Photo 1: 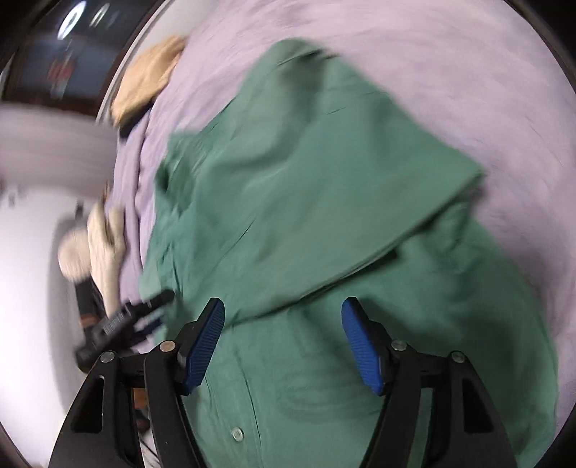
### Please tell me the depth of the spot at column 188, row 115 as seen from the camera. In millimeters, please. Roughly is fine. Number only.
317

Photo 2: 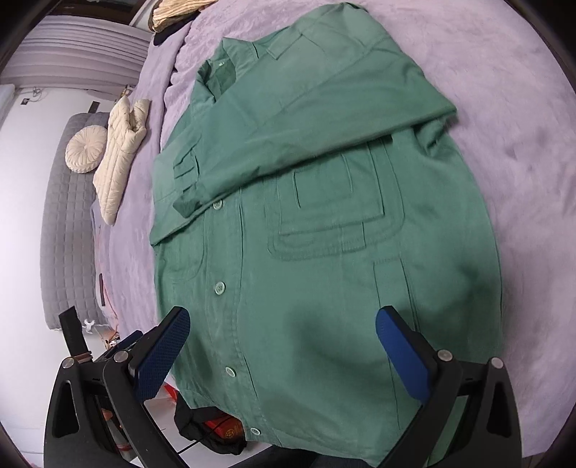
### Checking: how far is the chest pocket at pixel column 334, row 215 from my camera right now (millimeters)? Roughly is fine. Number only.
181

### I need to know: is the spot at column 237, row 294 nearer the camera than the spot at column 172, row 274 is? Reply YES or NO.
YES

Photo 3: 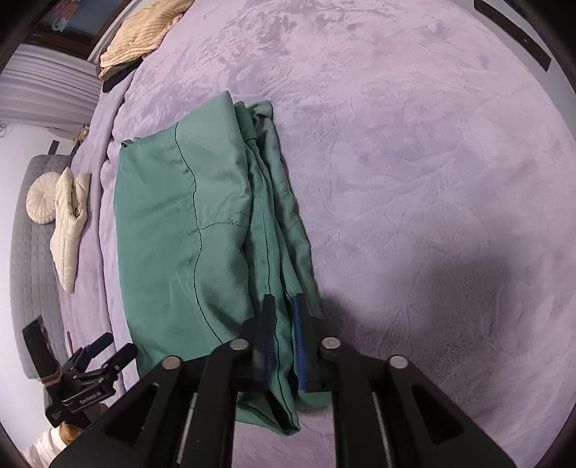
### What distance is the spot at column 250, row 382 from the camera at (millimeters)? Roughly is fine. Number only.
63

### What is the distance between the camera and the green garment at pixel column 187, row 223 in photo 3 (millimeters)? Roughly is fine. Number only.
171

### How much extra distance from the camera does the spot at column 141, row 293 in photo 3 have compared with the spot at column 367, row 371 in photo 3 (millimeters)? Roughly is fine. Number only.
131

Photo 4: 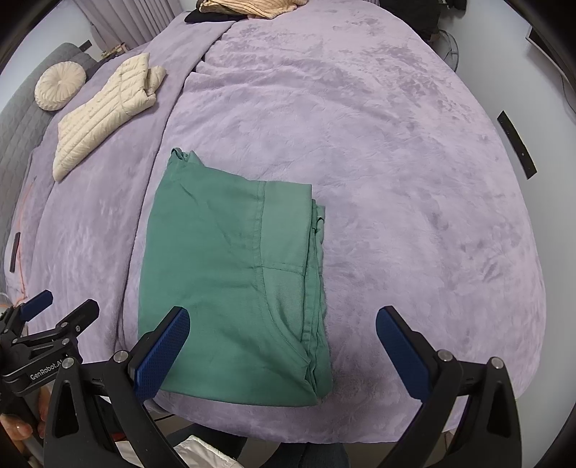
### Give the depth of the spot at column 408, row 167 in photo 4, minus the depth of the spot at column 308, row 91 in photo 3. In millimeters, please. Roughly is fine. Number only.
151

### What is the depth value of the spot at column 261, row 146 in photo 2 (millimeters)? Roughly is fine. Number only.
220

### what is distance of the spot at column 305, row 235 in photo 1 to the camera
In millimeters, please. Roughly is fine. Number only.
148

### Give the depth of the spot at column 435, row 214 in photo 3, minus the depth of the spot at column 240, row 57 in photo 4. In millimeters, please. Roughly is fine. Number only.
-351

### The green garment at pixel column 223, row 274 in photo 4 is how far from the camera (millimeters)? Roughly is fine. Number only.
252

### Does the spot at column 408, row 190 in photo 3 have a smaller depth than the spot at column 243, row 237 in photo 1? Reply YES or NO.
YES

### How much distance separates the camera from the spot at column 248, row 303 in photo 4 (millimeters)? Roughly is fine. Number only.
236

